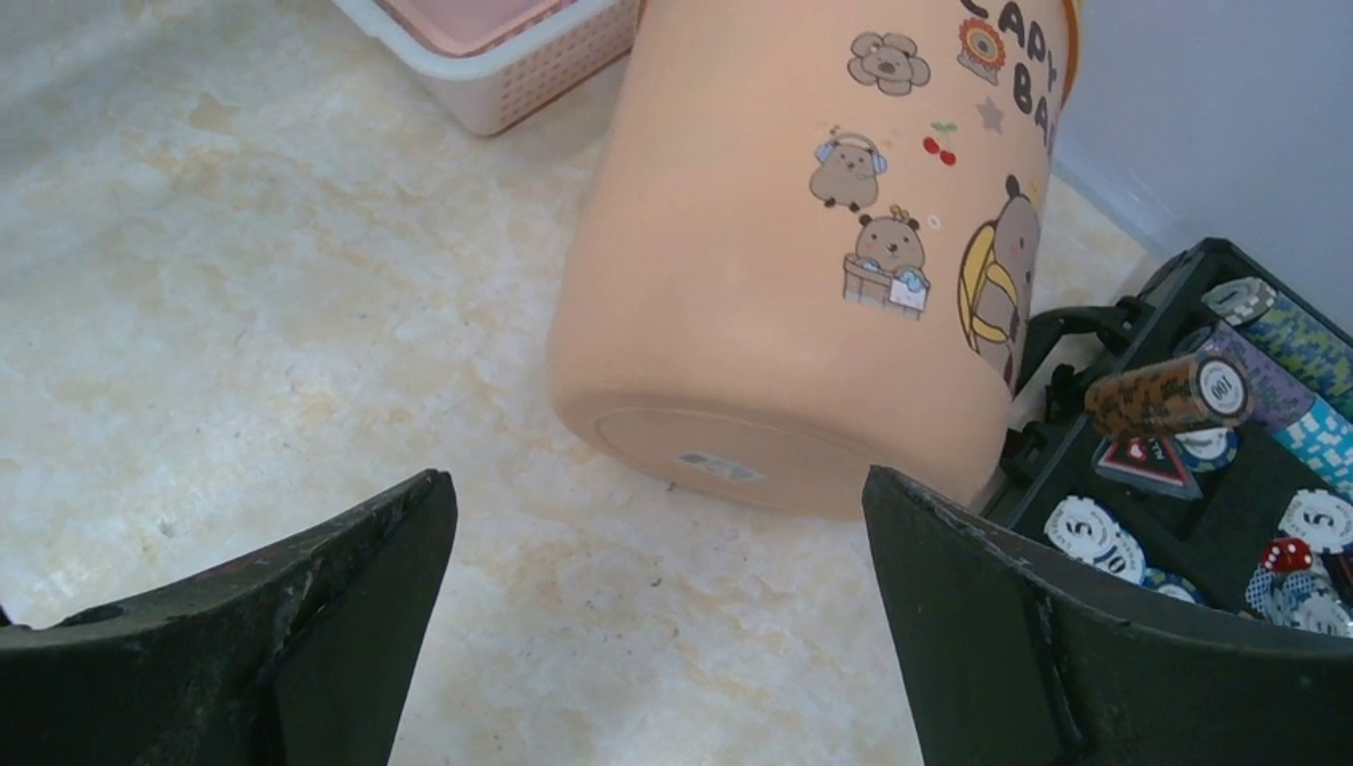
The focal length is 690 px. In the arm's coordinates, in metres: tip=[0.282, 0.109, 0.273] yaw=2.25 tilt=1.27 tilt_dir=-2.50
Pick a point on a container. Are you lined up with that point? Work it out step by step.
Container: pixel (490, 86)
Where the gripper would land if lowered vertically: (600, 601)
Error right in the image ≈ -0.084 m
Error up in the image ≈ 0.289 m
Image right, in the arm's axes = (cos(yaw), sin(yaw)) = (cos(2.25), sin(2.25)) = (-0.628, 0.778)
Image up, in the arm's axes = (-sin(yaw), cos(yaw)) = (-0.778, -0.628)
Move = error right × image right + error up × image up = -0.084 × (-0.628, 0.778) + 0.289 × (-0.778, -0.628) = (-0.172, -0.247) m
Target = tip + move = (0.282, 0.109) + (-0.172, -0.247) = (0.110, -0.138) m
Distance to move = √((-0.172)² + (-0.247)²) = 0.301 m
Lined up (within 0.02 m)? 0.301 ≥ 0.02, so no
